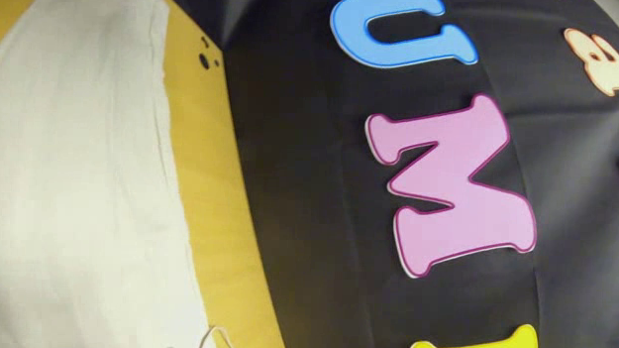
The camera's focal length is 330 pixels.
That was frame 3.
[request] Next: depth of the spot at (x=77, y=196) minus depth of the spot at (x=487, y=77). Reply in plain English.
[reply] -0.366 m.
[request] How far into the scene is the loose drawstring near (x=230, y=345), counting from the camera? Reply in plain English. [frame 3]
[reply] 0.436 m, roughly.
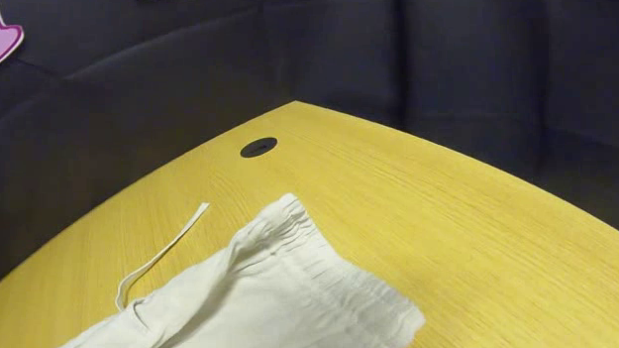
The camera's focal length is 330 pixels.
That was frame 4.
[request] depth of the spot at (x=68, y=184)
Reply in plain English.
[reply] Around 0.393 m.
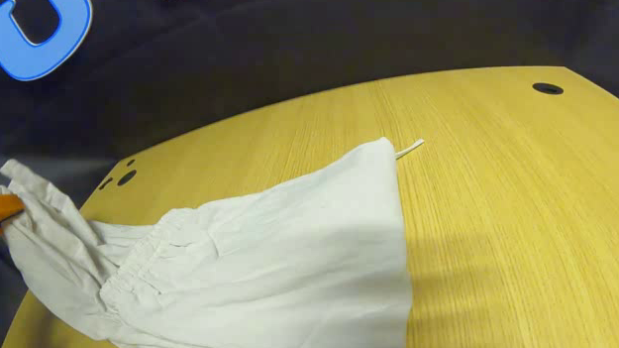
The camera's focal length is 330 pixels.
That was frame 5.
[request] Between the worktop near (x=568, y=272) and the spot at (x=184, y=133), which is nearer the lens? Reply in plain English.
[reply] The worktop near (x=568, y=272).
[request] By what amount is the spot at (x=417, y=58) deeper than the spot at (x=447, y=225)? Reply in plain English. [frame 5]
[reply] It's 0.300 m deeper.
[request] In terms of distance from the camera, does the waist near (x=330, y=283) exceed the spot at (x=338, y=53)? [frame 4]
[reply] No.
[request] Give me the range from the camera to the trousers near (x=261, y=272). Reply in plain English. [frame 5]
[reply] I'd estimate 0.254 m.
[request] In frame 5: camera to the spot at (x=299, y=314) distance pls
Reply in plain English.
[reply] That's 0.207 m.
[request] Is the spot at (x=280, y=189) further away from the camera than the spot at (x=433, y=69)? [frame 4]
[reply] No.
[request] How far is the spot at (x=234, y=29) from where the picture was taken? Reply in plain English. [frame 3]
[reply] Its depth is about 0.871 m.
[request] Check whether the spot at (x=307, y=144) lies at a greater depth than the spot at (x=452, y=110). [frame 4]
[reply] No.
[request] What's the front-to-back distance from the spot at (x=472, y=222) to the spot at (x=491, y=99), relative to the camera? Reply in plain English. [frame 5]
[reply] Estimated 0.187 m.
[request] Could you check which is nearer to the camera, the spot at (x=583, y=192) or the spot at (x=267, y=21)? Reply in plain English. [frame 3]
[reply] That would be the spot at (x=583, y=192).
